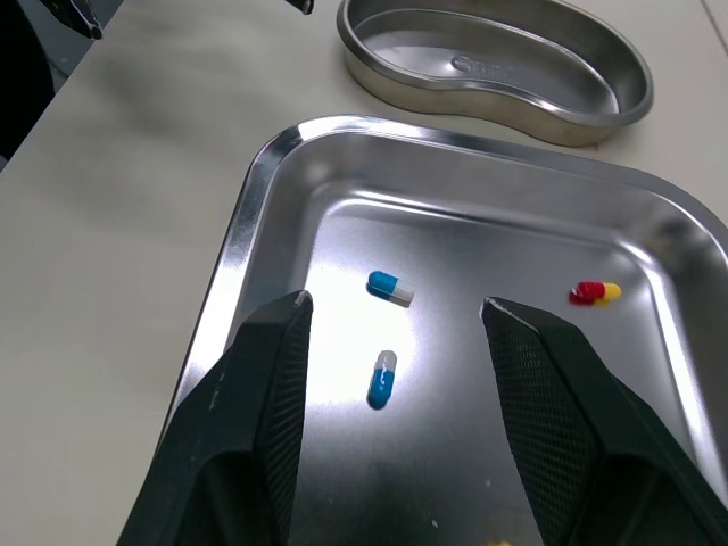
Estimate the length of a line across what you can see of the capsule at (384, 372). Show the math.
True size: about 2.2 cm
Endpoints: (375, 409), (390, 350)
Size in pixels = sqrt((390 - 375)^2 + (409 - 350)^2) = 61 px
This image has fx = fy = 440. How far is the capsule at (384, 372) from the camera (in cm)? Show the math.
Distance from the camera = focal length * true size / size in pixels = 440 * 2.2 / 61 = 15.9 cm
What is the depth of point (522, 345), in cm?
8.0
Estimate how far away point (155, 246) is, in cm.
17.5
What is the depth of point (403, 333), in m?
0.175
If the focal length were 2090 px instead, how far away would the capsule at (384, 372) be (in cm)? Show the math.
Distance from the camera = focal length * true size / size in pixels = 2090 * 2.2 / 61 = 75.4 cm
